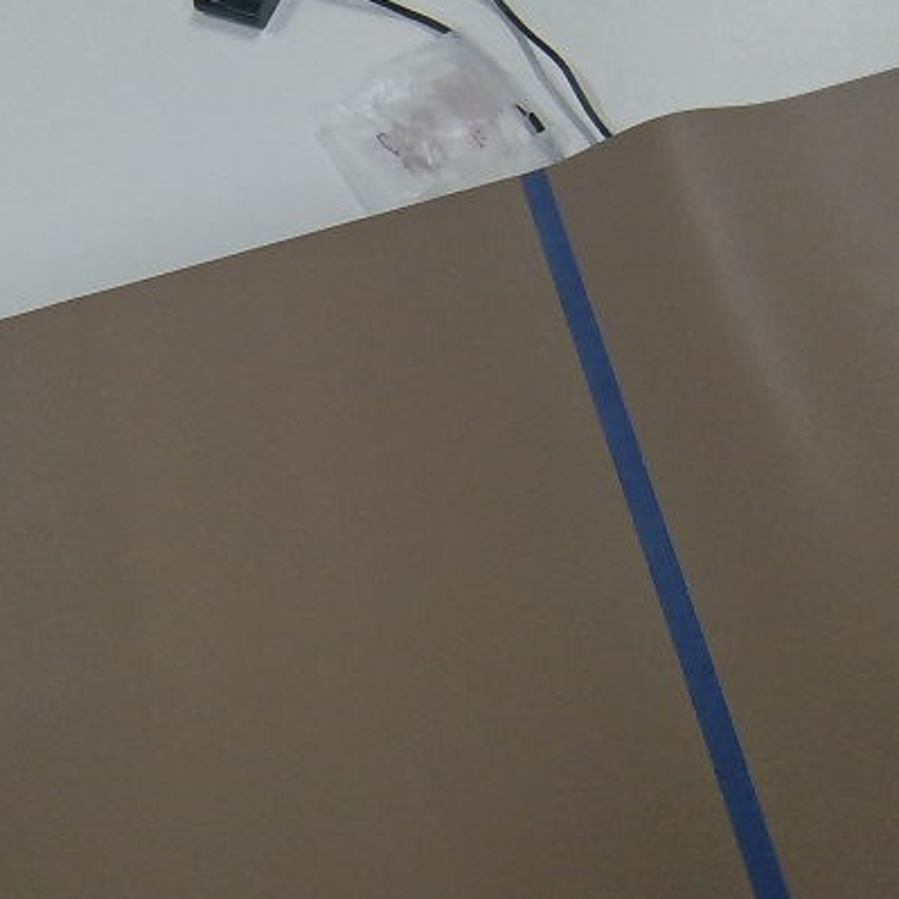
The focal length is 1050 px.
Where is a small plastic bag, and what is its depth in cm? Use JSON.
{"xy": [438, 122], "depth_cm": 54.3}
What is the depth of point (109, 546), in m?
0.398
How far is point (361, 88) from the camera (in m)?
0.559
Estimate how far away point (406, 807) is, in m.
0.352
